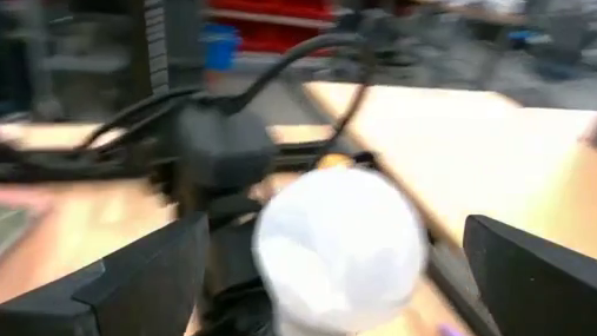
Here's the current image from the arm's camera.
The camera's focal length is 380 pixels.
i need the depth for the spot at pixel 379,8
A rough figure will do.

348 cm

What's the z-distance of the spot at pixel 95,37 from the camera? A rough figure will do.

235 cm

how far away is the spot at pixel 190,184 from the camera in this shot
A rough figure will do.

25 cm

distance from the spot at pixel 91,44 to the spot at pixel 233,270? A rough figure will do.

263 cm

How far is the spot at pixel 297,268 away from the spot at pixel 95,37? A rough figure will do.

270 cm

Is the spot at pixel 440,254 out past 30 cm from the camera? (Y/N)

Y

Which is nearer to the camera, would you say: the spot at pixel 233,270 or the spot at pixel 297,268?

The spot at pixel 297,268

